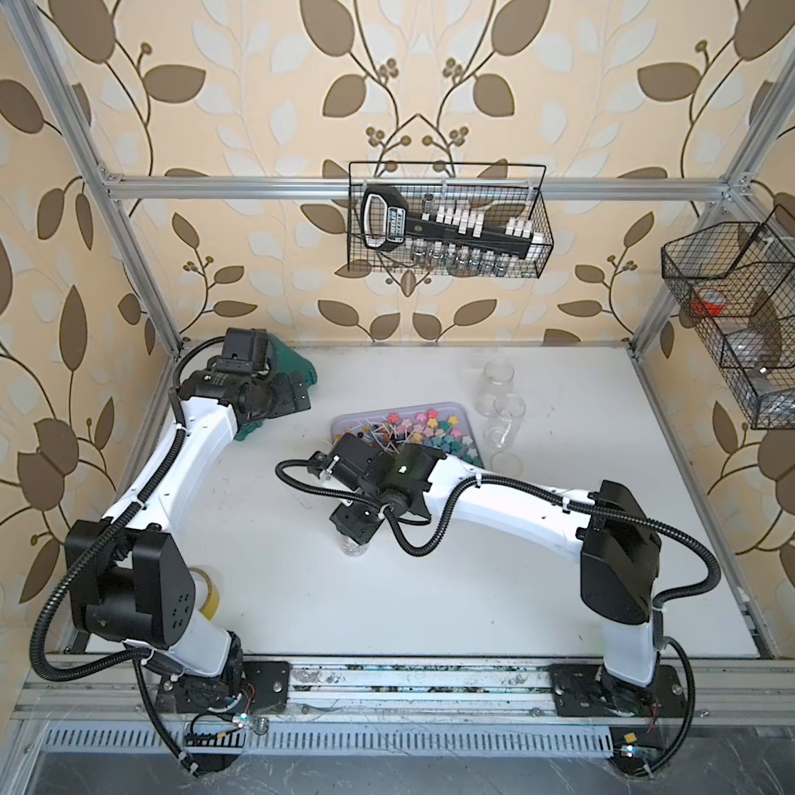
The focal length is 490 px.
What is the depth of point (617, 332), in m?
1.233
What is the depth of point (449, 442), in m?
1.033
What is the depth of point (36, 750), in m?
0.706
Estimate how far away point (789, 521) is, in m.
0.820
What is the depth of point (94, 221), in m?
0.937
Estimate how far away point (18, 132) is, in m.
0.750
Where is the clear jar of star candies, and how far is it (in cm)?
(498, 375), 102.2 cm
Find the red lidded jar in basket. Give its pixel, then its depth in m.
(712, 305), 0.827 m
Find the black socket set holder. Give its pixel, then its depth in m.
(464, 238), 0.841 m
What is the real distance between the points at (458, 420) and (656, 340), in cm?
56.5
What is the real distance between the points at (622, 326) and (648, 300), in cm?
9.0
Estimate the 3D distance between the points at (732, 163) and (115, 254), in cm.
122.1
